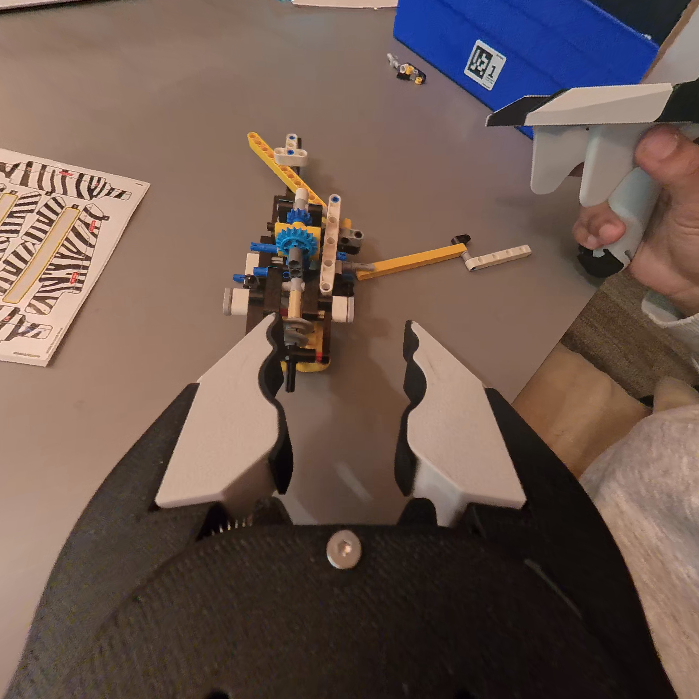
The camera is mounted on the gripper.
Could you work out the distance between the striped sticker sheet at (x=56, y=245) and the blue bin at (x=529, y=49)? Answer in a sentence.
It comes to 0.452 m.

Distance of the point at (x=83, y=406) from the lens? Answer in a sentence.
The camera is 0.154 m from the point at (x=83, y=406).

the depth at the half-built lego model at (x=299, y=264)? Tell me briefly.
Approximately 0.150 m.

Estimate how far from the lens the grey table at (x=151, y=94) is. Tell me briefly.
Approximately 0.251 m.

